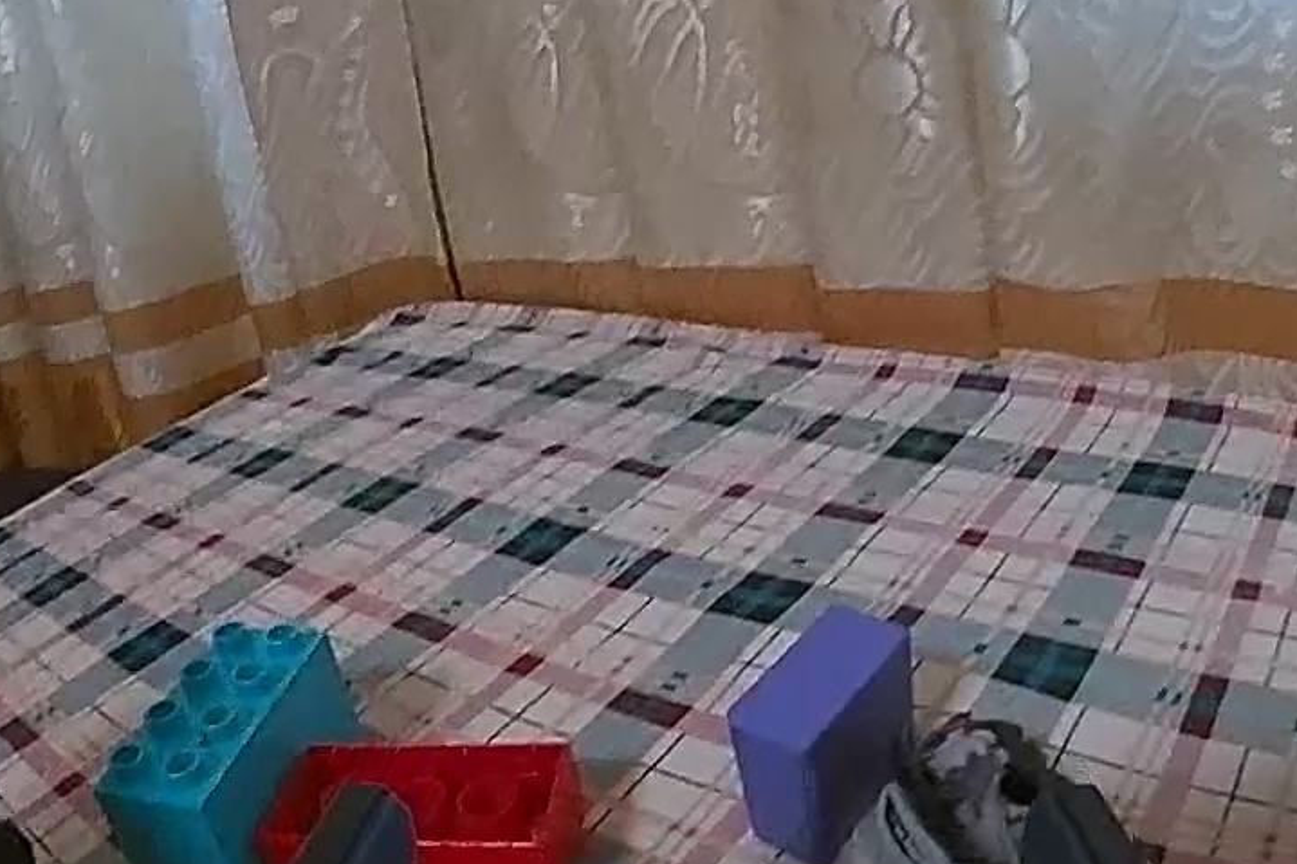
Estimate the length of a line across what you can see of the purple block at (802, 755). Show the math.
Real span ≈ 4.9 cm
Edges: (754, 827), (890, 625)
Span in the image = √((890 - 754)² + (827 - 625)²) = 244 px
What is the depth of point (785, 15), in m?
0.418
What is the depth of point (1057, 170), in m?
0.387
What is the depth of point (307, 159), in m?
0.577
